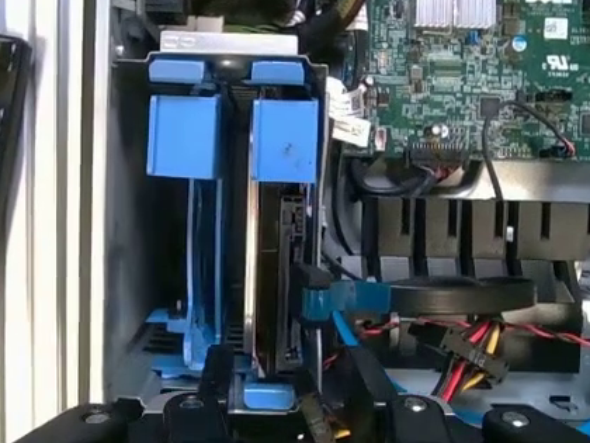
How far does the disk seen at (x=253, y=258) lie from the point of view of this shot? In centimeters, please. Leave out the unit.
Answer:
19.1
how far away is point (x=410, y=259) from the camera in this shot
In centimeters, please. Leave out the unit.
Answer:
25.1
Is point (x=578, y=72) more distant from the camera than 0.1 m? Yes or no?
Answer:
Yes
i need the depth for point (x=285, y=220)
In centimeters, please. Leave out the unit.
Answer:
18.9
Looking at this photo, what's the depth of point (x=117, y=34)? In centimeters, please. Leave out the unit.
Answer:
17.6
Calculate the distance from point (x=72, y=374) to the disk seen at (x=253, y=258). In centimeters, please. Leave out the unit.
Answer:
21.7
